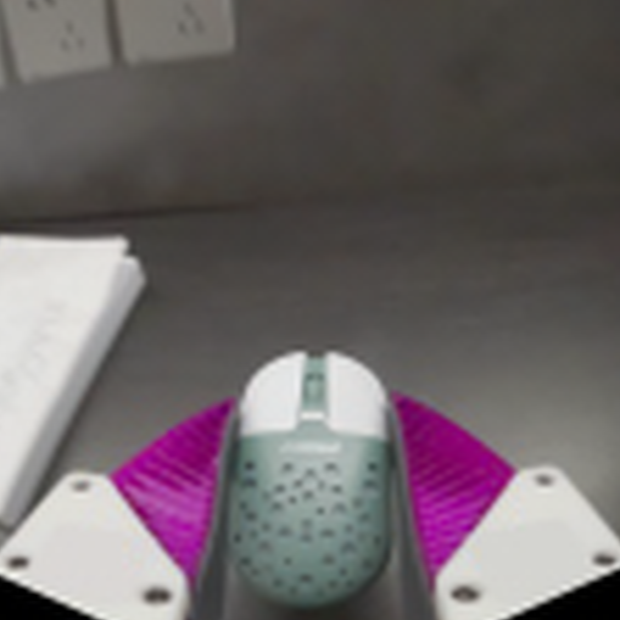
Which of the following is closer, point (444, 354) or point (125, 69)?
point (444, 354)

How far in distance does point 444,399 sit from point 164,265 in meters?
0.235

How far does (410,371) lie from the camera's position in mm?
302

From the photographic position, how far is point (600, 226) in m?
0.398

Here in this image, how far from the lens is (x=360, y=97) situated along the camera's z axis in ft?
1.215

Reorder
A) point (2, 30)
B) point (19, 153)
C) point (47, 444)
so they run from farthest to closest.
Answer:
1. point (19, 153)
2. point (2, 30)
3. point (47, 444)

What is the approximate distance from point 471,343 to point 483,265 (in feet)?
0.276

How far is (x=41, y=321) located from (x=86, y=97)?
0.192 meters

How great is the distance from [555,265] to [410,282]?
128 mm

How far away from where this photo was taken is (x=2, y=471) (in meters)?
0.217

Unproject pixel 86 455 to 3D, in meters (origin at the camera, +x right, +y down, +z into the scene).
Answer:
(-0.129, 0.091, 0.258)

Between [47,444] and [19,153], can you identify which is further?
[19,153]

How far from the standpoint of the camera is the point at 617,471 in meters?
0.233

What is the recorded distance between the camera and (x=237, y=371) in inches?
12.04

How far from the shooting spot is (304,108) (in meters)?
0.374

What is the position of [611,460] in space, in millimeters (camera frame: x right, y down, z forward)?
(176, 99, 239)

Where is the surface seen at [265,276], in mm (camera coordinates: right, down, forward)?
(-34, -25, 370)

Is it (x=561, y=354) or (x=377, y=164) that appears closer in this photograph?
(x=561, y=354)

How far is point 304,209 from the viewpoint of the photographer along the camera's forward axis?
1.403 feet

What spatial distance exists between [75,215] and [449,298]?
0.348 meters

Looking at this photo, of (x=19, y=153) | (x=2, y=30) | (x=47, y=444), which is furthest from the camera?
(x=19, y=153)

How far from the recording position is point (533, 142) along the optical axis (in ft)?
1.335

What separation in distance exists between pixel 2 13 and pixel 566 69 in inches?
19.51
